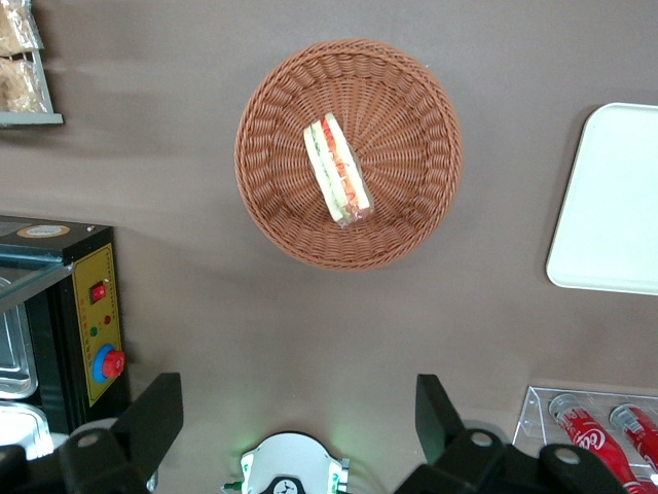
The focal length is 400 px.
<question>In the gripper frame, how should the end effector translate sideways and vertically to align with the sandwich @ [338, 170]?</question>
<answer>0.022 meters right, then 0.096 meters up</answer>
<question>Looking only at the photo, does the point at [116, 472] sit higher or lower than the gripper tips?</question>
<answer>lower</answer>
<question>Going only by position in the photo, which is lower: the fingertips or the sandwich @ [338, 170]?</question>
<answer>the fingertips</answer>
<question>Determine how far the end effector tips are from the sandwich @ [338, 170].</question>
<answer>roughly 0.348 meters</answer>
